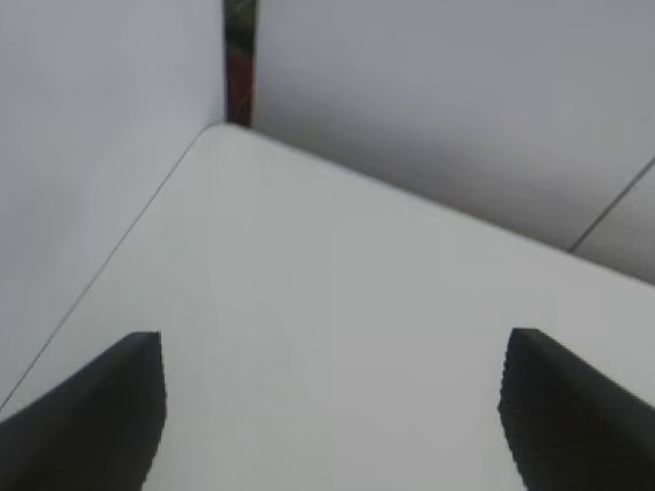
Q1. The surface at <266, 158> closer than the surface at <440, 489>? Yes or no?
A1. No.

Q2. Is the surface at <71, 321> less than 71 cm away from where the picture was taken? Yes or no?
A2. Yes.

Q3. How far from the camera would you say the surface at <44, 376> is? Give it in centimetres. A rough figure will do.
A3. 46 cm.

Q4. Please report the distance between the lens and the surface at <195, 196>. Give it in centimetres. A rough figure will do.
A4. 56 cm.

